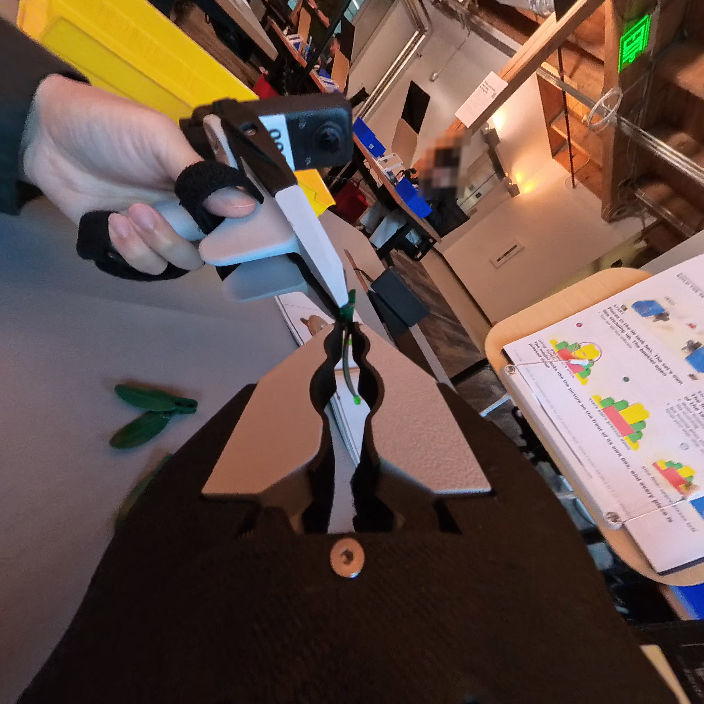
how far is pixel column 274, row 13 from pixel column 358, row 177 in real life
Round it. Pixel column 274, row 13 lies at a distance from pixel column 358, row 177 of about 2.9 meters.
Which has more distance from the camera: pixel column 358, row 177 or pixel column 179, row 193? Between pixel column 179, row 193 and pixel column 358, row 177, the greater distance from the camera belongs to pixel column 358, row 177.
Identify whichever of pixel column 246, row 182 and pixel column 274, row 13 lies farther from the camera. Between pixel column 246, row 182 and pixel column 274, row 13, the one lying at greater depth is pixel column 274, row 13.
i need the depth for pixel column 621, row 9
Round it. Along the camera's viewing axis, pixel column 621, row 9 is 2.6 meters out.
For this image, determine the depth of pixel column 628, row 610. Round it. The z-distance from the camera to pixel column 628, row 610 is 1.2 meters.
